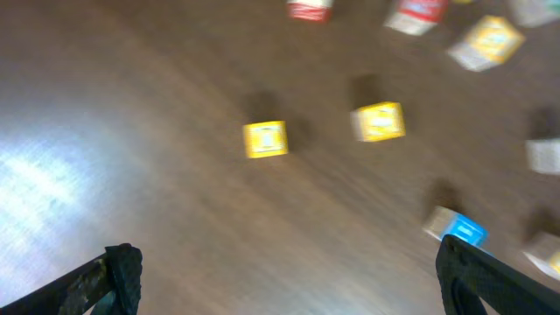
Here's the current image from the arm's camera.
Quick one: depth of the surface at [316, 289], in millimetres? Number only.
294
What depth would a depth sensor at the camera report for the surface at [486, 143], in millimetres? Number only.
283
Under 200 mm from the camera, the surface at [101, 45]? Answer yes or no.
no
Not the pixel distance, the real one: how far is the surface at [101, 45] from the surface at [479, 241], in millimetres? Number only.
410
